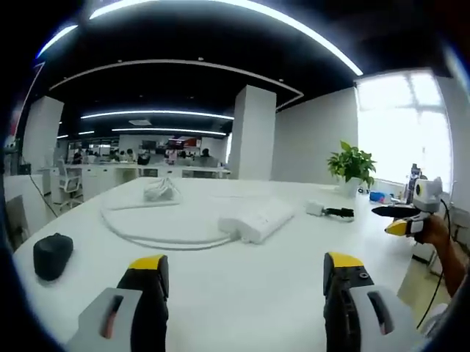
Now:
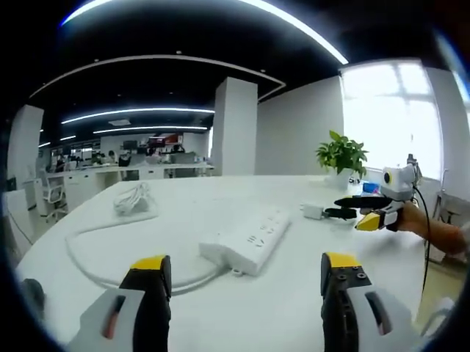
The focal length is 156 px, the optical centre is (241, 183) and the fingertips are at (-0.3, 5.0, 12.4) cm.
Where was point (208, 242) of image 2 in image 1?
[224, 217]
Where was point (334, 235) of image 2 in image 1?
[330, 227]
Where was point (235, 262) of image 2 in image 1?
[244, 231]
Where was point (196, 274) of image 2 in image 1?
[212, 237]
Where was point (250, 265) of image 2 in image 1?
[256, 233]
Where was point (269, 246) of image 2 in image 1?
[272, 225]
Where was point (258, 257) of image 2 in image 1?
[263, 229]
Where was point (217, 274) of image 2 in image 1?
[229, 240]
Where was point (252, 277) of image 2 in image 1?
[256, 245]
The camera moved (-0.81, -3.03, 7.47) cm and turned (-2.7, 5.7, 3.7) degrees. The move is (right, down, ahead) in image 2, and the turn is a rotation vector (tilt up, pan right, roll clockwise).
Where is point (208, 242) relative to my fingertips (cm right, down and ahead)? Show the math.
Same point in image 1: (224, 217)
Lens distortion: too large to triangulate
Depth ≈ 19.9 cm
Right of the camera ≈ -4.5 cm
Down from the camera ≈ 8.0 cm
Offset = (right, down, depth) - fingertips = (-4.5, 8.0, 19.9) - (-0.3, 5.0, 12.4) = (-4.2, 3.0, 7.5) cm
Would the fingertips close on that exact spot? no
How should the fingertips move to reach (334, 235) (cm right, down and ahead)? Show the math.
Same point in image 1: (330, 227)
Lens distortion: too large to triangulate
Depth ≈ 26.9 cm
Right of the camera ≈ 19.2 cm
Down from the camera ≈ 10.6 cm
Offset = (right, down, depth) - fingertips = (19.2, 10.6, 26.9) - (-0.3, 5.0, 12.4) = (19.5, 5.6, 14.5) cm
Would the fingertips close on that exact spot? no
